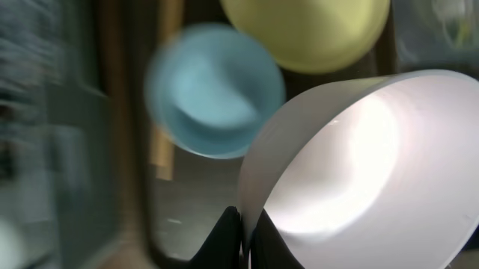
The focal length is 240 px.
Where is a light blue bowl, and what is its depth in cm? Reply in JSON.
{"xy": [215, 90], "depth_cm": 26.5}
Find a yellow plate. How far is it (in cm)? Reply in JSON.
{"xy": [318, 33], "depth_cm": 27.6}
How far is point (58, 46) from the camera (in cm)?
19.3
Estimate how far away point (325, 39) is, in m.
0.276
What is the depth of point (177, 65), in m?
0.236
